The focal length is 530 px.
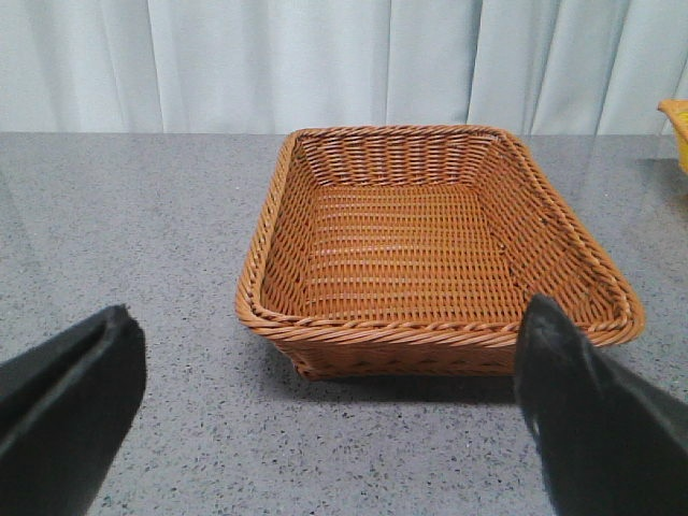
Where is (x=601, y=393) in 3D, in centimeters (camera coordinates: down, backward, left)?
(2.3, -7.8, -3.8)

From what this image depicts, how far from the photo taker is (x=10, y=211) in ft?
1.80

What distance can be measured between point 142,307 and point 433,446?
24.3cm

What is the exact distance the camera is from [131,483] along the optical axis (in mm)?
283

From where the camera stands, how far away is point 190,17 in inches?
26.54

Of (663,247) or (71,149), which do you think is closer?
(663,247)

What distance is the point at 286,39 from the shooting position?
0.70m

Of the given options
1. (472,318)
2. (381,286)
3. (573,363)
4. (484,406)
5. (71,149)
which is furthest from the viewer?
(71,149)

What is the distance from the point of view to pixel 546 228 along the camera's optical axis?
0.42 m

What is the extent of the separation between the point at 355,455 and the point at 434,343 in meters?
0.08

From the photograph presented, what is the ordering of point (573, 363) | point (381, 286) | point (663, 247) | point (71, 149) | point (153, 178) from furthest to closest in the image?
point (71, 149) → point (153, 178) → point (663, 247) → point (381, 286) → point (573, 363)

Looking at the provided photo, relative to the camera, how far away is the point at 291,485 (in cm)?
28.2

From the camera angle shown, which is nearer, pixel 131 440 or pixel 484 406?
pixel 131 440

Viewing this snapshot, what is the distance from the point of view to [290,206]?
0.46 meters

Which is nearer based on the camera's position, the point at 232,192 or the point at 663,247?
the point at 663,247

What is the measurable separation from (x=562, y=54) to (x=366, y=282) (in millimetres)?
482

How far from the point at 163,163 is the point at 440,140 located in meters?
0.34

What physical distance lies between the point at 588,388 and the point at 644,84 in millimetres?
779

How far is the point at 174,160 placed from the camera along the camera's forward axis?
0.67 m

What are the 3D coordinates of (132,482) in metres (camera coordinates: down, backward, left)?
(0.132, -0.284, 0.113)

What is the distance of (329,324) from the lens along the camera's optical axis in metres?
0.29

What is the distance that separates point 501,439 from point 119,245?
368 mm

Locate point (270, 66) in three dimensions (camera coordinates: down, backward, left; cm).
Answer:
(-22.8, -71.7, 10.1)
